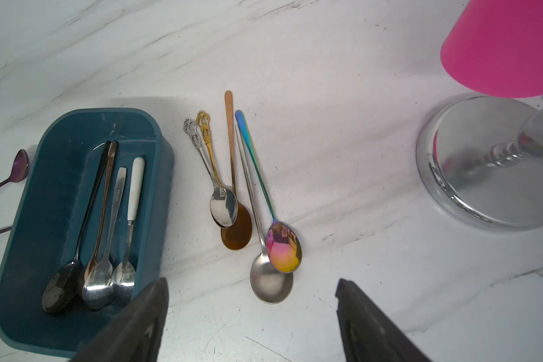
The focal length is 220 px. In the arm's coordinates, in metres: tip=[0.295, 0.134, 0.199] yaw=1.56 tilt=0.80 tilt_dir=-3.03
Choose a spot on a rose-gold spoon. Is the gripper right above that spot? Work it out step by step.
Rose-gold spoon: at (20, 162)
Where the gripper would land: (270, 265)
Offset right in the image ≈ -0.388 m
Offset up in the image ≈ 0.130 m
Image right, in the arm's axes = (cos(yaw), sin(yaw)) = (cos(1.56), sin(1.56)) = (0.011, 1.000)
Image up, in the arm's axes = (-sin(yaw), cos(yaw)) = (-1.000, 0.011)
Move = offset right · image right + offset up · image up = -0.388 · (0.011, 1.000) + 0.130 · (-1.000, 0.011) = (-0.134, -0.387) m
Target = tip + move = (0.295, 0.134) + (-0.134, -0.387) = (0.161, -0.253) m
Distance to move = √((-0.134)² + (-0.387)²) = 0.410 m
Lined up (within 0.02 m)? 0.410 ≥ 0.02, so no
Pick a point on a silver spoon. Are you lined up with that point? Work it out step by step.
Silver spoon: at (223, 203)
Where the gripper would land: (270, 265)
Offset right in the image ≈ -0.057 m
Offset up in the image ≈ 0.065 m
Image right, in the arm's axes = (cos(yaw), sin(yaw)) = (cos(1.56), sin(1.56)) = (0.011, 1.000)
Image up, in the arm's axes = (-sin(yaw), cos(yaw)) = (-1.000, 0.011)
Move = offset right · image right + offset up · image up = -0.057 · (0.011, 1.000) + 0.065 · (-1.000, 0.011) = (-0.066, -0.056) m
Target = tip + move = (0.295, 0.134) + (-0.066, -0.056) = (0.229, 0.078) m
Distance to move = √((-0.066)² + (-0.056)²) = 0.087 m
Lined up (within 0.02 m)? 0.087 ≥ 0.02, so no
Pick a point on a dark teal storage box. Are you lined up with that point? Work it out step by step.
Dark teal storage box: at (40, 246)
Where the gripper would land: (270, 265)
Offset right in the image ≈ -0.282 m
Offset up in the image ≈ 0.015 m
Image right, in the arm's axes = (cos(yaw), sin(yaw)) = (cos(1.56), sin(1.56)) = (0.011, 1.000)
Image up, in the arm's axes = (-sin(yaw), cos(yaw)) = (-1.000, 0.011)
Move = offset right · image right + offset up · image up = -0.282 · (0.011, 1.000) + 0.015 · (-1.000, 0.011) = (-0.018, -0.282) m
Target = tip + move = (0.295, 0.134) + (-0.018, -0.282) = (0.277, -0.148) m
Distance to move = √((-0.018)² + (-0.282)²) = 0.283 m
Lined up (within 0.02 m)? 0.283 ≥ 0.02, so no
